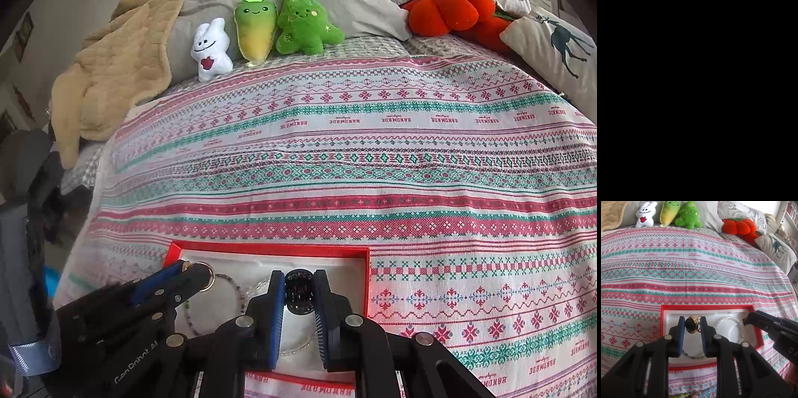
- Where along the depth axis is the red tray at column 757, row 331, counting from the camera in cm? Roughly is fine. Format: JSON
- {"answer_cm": 15}
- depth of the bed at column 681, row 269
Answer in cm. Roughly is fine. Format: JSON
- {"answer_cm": 22}
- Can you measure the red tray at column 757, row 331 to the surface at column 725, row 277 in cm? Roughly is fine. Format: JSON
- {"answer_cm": 18}
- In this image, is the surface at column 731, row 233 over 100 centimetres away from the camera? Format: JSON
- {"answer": false}
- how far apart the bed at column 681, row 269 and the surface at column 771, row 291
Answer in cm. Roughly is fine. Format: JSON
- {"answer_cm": 39}
